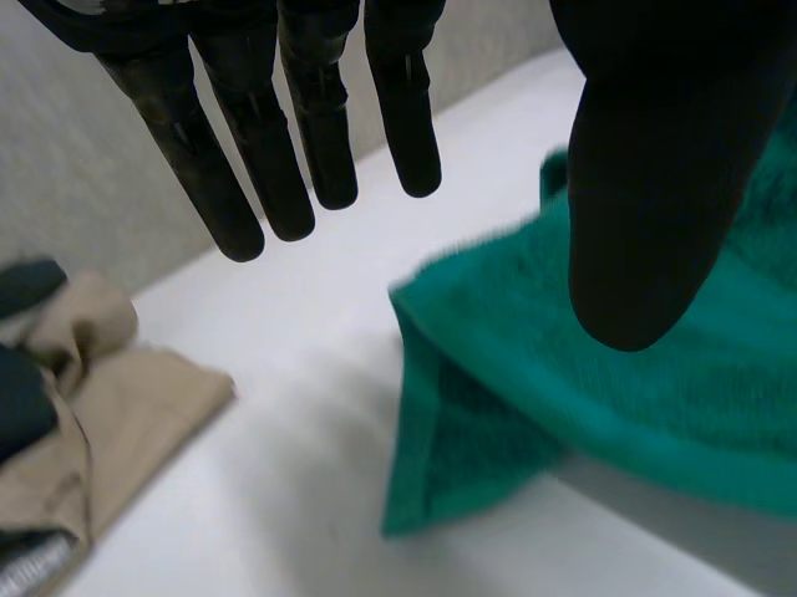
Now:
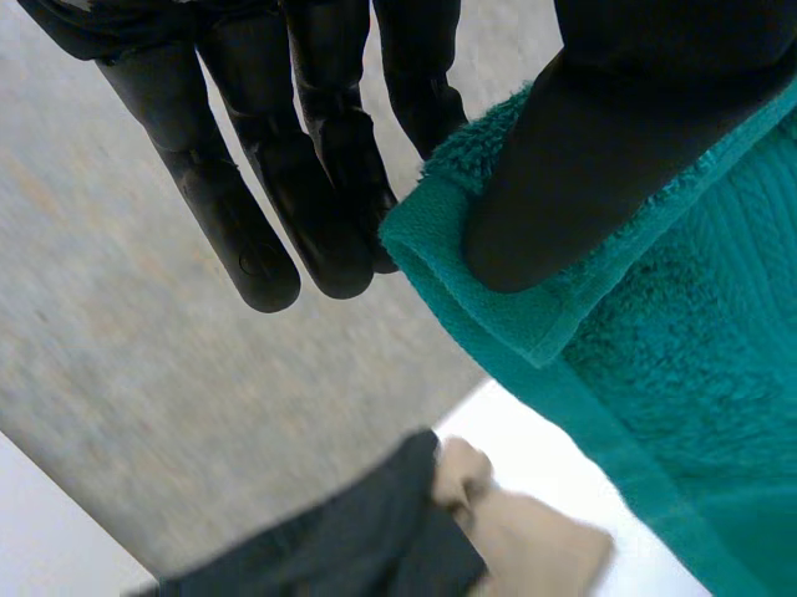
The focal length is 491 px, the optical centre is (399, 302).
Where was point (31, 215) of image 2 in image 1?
out of view
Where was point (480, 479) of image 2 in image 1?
[112, 331]
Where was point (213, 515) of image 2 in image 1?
out of view
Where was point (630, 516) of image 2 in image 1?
[272, 363]
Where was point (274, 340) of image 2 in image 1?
out of view
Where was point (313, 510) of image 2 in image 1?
out of view
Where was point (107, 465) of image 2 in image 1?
out of view
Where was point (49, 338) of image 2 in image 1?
out of view
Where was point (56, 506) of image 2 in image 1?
out of view
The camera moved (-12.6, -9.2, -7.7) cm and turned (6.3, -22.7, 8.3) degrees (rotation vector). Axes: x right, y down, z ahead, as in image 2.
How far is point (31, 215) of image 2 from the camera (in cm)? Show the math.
Match in image 1: out of view, so can't triangulate
Depth by eye ≈ 60.2 cm
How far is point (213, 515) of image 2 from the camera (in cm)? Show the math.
Match in image 1: out of view, so can't triangulate
Depth by eye ≈ 66.5 cm
